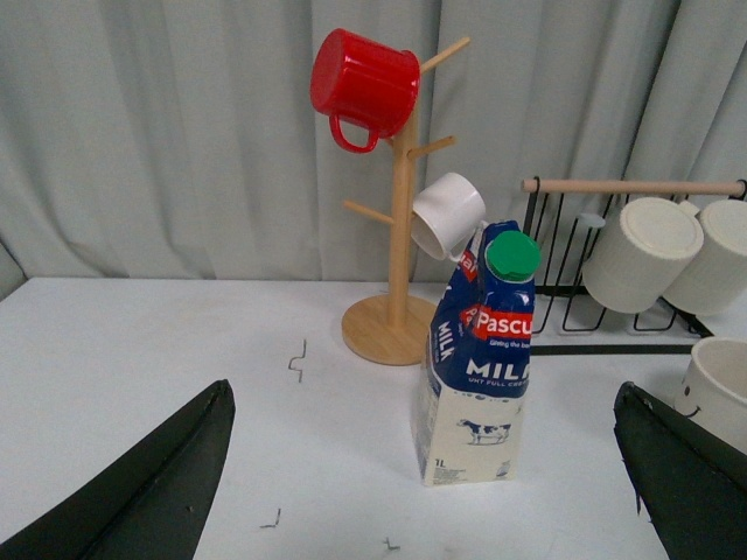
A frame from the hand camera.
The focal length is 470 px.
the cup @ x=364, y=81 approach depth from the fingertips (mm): 310
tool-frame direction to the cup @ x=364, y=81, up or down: up
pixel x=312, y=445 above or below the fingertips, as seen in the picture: below
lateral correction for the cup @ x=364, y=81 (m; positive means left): 0.015
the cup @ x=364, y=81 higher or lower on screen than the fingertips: higher
